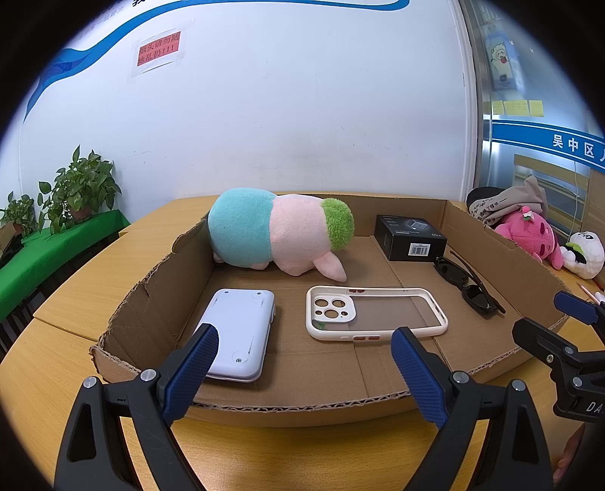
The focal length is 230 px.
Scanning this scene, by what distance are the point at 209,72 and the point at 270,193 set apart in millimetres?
801

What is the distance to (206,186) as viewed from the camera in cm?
84.8

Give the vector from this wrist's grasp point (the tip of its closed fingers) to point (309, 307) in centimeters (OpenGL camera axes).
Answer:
(0.6, -1.2, -10.4)

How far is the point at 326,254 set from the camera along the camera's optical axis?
274 mm

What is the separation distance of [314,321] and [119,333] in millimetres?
173

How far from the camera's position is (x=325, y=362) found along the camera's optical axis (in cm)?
18.2

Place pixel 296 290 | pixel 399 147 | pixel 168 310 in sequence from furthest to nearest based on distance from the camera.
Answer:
pixel 399 147 → pixel 296 290 → pixel 168 310

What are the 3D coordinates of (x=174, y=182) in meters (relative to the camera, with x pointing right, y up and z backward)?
(-0.544, 0.333, -0.826)

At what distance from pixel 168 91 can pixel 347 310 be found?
3.396 feet

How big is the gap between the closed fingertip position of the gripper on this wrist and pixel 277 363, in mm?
74

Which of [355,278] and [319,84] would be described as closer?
[355,278]

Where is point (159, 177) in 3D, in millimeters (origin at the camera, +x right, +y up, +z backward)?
(-624, 360, -808)

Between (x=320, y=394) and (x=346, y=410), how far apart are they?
66 mm

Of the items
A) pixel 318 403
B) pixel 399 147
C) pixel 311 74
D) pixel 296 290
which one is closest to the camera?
pixel 318 403

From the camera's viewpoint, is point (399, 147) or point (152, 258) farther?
point (399, 147)

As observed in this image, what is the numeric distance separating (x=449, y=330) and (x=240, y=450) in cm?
22.4

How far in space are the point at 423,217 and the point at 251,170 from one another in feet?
2.165

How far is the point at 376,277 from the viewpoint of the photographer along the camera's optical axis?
11.83 inches

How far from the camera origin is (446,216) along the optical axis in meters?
0.402

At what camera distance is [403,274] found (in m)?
0.306

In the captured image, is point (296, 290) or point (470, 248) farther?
point (470, 248)

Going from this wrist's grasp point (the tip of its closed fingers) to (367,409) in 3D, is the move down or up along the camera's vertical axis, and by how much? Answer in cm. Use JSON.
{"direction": "down", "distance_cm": 4.2}

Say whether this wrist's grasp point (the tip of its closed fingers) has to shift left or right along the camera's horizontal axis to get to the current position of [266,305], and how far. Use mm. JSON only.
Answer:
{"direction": "left", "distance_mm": 34}

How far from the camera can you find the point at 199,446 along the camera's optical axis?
0.112 metres

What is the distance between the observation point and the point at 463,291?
0.255m

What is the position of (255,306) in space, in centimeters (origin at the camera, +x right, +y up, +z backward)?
(-4.4, -4.1, -20.6)

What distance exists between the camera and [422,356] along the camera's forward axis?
8.1 centimetres
